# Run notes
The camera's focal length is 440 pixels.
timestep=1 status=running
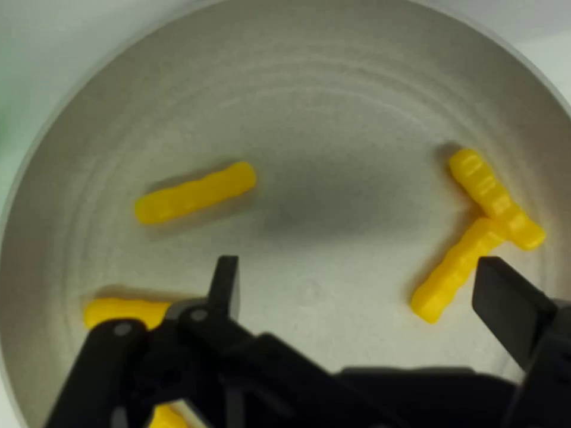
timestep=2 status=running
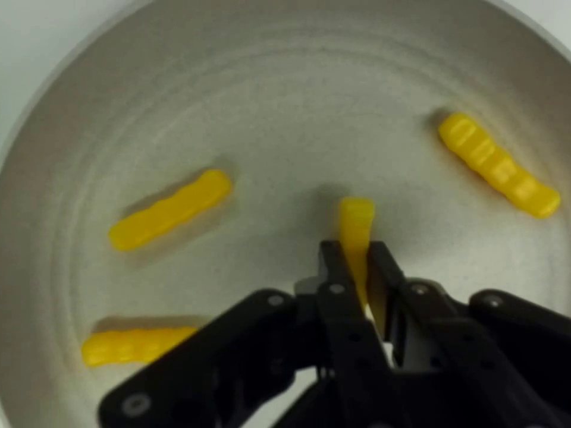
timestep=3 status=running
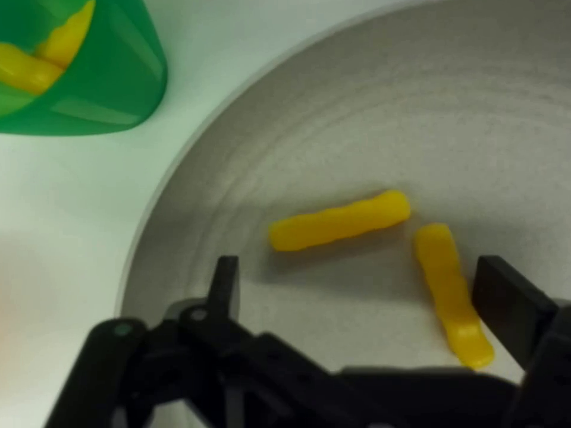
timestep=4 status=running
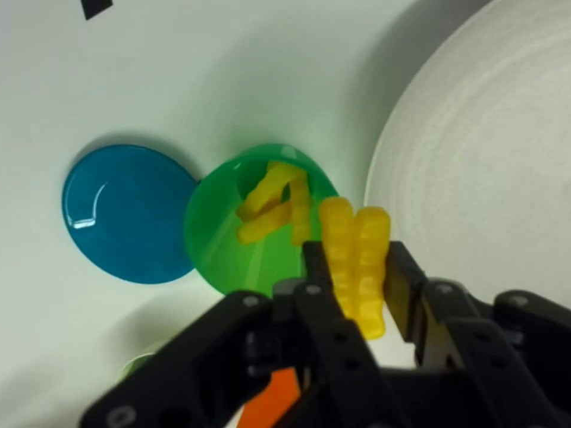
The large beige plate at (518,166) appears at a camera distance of 0.259 m.
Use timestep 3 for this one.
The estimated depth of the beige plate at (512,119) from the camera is 0.168 m.
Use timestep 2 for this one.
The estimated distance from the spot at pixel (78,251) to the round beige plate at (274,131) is 0.099 m.
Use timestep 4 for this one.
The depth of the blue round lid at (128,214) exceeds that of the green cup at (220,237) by 0.045 m.
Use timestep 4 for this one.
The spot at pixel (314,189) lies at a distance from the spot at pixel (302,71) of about 0.069 m.
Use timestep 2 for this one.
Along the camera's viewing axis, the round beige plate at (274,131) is 0.180 m out.
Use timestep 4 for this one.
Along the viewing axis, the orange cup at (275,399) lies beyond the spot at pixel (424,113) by 0.068 m.
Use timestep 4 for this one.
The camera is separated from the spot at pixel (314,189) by 0.240 m.
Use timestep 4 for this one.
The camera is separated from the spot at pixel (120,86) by 0.258 m.
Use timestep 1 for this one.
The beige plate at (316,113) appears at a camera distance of 0.193 m.
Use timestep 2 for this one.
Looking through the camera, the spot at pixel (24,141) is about 0.154 m away.
